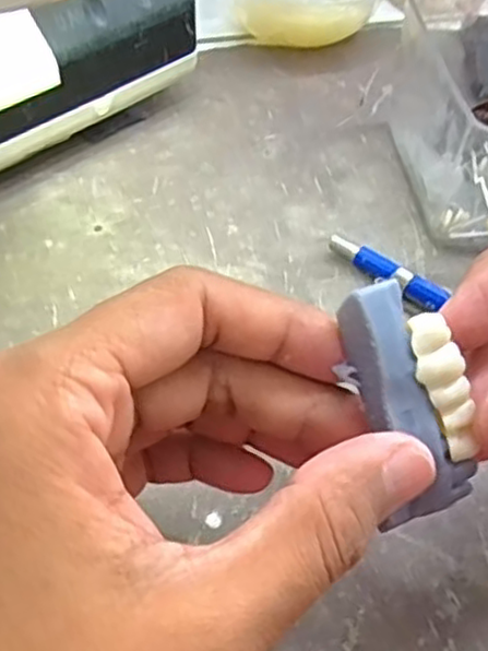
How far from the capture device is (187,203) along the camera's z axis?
11.69 inches

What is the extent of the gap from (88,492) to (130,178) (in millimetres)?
192

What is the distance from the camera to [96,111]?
0.956 feet

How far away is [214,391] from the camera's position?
0.17 meters

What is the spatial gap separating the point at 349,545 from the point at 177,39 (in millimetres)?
231

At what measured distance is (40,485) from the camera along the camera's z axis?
0.13m

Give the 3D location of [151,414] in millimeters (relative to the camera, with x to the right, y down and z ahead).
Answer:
(-20, 19, 163)

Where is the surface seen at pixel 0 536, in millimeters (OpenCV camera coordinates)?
(-40, 34, 124)

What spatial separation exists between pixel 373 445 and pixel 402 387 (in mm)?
14

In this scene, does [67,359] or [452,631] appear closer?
[67,359]

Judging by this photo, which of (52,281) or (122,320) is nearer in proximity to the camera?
(122,320)

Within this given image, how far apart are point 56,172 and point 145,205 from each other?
4.1 cm

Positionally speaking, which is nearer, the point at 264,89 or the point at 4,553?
the point at 4,553

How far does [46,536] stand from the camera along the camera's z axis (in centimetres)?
12.6

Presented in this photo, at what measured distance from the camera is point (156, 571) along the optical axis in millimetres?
131

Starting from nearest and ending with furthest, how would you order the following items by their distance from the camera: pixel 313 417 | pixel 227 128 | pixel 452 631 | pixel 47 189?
pixel 313 417, pixel 452 631, pixel 47 189, pixel 227 128

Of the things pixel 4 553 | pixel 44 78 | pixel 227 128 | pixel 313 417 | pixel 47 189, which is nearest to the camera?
pixel 4 553

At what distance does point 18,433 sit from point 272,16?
278mm

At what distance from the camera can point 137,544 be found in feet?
0.44

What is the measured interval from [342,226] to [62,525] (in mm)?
197

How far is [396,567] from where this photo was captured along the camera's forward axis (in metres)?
0.22

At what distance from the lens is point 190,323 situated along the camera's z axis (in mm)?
152

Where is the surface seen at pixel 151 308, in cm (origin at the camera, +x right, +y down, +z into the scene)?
(-1.8, -0.3, 14.9)
